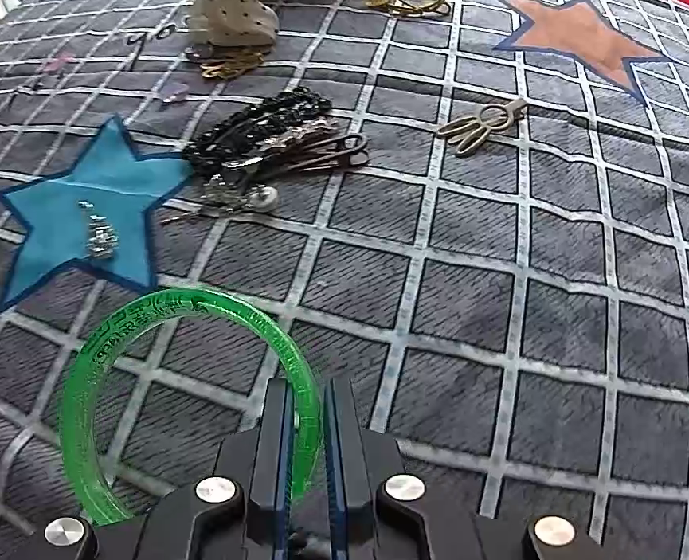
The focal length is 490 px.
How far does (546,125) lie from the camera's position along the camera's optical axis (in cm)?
23.9

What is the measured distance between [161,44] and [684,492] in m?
0.392

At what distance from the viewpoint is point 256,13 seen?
276 millimetres

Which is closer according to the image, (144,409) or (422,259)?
(144,409)

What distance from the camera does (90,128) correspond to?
0.251 metres

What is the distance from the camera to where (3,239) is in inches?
8.28

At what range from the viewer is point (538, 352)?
0.570 feet

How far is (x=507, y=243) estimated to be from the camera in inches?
7.82

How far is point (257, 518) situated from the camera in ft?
0.242

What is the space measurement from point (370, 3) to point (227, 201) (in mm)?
205

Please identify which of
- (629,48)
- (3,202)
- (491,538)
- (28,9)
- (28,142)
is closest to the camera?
(491,538)

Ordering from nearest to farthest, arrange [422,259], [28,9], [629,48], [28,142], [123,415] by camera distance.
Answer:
[123,415] → [422,259] → [28,142] → [629,48] → [28,9]

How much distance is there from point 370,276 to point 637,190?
0.148 meters

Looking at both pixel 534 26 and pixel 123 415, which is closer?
pixel 123 415

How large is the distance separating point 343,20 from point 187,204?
0.181m

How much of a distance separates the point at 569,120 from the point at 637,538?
0.211 metres

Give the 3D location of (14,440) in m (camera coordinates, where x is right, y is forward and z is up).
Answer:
(-0.130, 0.156, -0.066)

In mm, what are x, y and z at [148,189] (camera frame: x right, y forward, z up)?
(-95, 223, 44)

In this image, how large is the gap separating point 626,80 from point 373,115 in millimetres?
181

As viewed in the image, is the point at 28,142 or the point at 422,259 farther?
the point at 28,142

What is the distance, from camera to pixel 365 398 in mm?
167

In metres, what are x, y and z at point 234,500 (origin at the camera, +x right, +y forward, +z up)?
(-0.018, 0.076, -0.038)

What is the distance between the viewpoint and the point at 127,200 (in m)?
0.219
